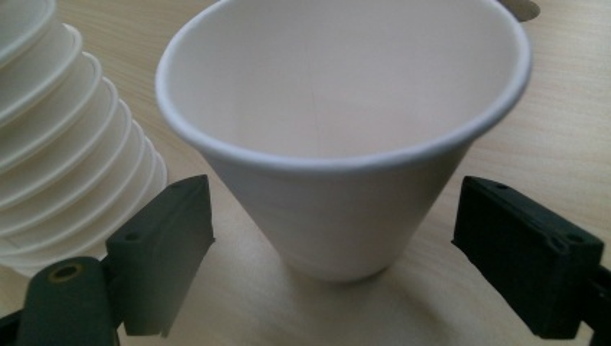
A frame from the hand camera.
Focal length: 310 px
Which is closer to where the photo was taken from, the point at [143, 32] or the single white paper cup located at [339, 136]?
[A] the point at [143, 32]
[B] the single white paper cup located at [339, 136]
[B] the single white paper cup located at [339, 136]
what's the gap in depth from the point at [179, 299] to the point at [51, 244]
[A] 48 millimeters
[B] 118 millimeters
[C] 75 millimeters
[A] 48 millimeters
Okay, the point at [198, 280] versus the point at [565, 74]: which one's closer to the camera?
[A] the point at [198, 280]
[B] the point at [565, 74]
[A] the point at [198, 280]
